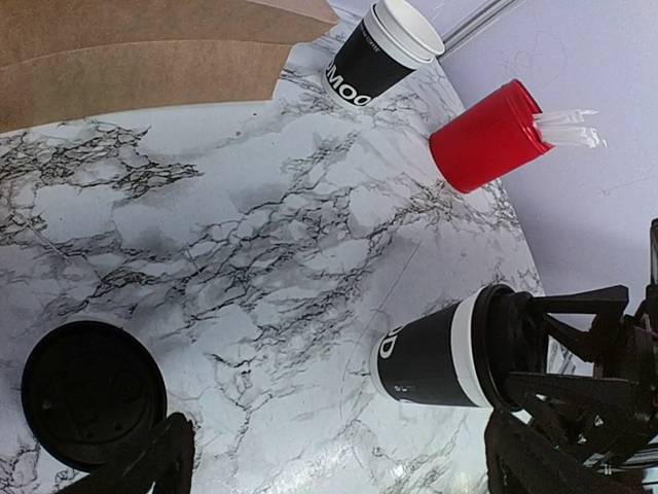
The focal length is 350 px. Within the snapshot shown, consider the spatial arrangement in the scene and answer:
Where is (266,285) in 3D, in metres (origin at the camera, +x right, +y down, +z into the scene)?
(-0.050, 0.023, 0.250)

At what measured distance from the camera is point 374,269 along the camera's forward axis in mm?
320

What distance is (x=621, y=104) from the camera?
447 mm

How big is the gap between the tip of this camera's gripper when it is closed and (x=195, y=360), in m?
0.141

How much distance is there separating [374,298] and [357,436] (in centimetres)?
12.1

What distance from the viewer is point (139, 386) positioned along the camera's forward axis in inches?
6.34

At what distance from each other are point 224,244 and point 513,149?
1.183ft

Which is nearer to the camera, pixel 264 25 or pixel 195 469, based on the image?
pixel 195 469

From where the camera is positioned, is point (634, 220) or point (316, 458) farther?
point (634, 220)

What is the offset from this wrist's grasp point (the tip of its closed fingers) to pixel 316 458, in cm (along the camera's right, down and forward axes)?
(-1.5, 9.6, 13.0)

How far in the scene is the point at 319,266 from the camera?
284 millimetres

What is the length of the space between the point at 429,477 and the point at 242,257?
0.262 m

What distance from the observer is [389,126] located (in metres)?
0.422

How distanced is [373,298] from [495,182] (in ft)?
1.347

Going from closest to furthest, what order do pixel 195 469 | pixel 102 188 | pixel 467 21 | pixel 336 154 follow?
pixel 195 469 → pixel 102 188 → pixel 336 154 → pixel 467 21

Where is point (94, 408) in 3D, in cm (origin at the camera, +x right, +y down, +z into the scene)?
(-12.8, 8.2, 14.1)

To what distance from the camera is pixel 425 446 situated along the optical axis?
28.5cm

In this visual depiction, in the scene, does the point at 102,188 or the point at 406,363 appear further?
the point at 406,363

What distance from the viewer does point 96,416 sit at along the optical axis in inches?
5.51

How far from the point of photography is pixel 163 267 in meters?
0.209

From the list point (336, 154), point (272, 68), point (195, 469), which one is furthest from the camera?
point (336, 154)

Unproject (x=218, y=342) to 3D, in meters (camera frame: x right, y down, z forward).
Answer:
(-0.077, 0.058, 0.215)

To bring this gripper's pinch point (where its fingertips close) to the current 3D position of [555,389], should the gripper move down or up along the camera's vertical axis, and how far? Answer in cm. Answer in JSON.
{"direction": "down", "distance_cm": 2.1}

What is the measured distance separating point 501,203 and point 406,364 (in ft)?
1.440

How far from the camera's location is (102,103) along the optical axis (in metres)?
0.200

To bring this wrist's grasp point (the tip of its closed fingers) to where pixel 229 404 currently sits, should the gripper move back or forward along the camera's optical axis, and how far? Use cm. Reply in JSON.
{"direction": "forward", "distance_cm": 11.1}

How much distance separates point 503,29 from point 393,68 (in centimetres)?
50.6
